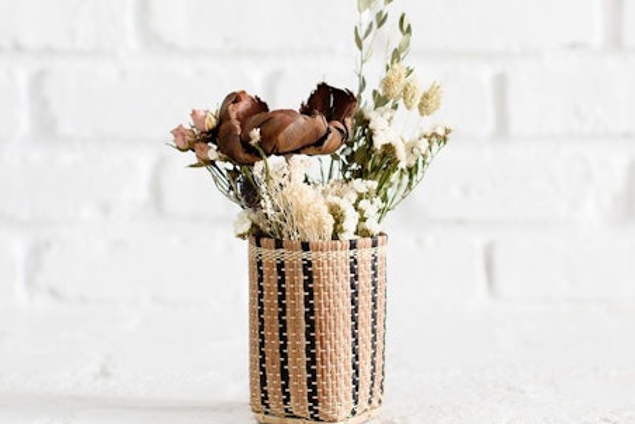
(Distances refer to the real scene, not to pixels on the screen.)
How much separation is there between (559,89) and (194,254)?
412 millimetres

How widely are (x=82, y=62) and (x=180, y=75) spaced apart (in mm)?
102

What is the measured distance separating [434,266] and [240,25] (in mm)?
316

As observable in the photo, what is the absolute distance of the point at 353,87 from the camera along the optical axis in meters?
1.17

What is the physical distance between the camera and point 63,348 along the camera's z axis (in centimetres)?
103

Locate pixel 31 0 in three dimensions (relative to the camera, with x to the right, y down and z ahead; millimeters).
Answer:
(-292, -216, 1181)

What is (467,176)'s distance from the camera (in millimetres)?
1189

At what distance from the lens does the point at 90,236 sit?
1.20 m

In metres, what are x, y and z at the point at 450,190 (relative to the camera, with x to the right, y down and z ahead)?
(0.14, -0.02, 1.19)

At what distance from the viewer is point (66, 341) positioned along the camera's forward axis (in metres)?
1.06

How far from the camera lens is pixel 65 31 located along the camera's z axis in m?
1.18

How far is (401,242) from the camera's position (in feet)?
3.93

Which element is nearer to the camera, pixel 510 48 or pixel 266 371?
pixel 266 371

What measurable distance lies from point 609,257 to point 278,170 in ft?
1.77

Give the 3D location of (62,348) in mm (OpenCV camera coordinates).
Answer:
(-226, 122, 1031)

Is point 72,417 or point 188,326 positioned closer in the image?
point 72,417

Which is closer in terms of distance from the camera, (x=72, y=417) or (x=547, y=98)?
(x=72, y=417)

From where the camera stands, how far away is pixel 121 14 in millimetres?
1178

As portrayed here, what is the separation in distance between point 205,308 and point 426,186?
261mm

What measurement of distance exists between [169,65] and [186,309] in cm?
25

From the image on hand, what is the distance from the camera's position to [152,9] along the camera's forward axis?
3.86ft
